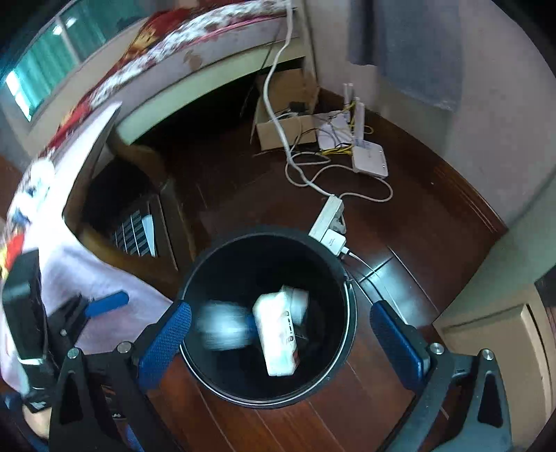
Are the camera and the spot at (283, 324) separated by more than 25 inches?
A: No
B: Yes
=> A
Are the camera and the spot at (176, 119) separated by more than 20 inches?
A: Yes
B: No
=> A
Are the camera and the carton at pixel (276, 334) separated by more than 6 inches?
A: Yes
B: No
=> A
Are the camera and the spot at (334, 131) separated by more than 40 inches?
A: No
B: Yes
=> A
